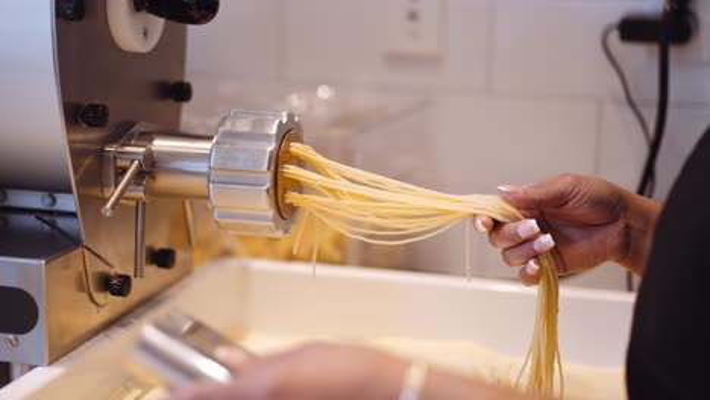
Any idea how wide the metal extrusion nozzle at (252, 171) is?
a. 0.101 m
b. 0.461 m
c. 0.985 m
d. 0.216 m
a. 0.101 m

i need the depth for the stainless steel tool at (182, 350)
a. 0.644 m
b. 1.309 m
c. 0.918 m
c. 0.918 m

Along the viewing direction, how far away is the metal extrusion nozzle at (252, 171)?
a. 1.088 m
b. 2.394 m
a. 1.088 m

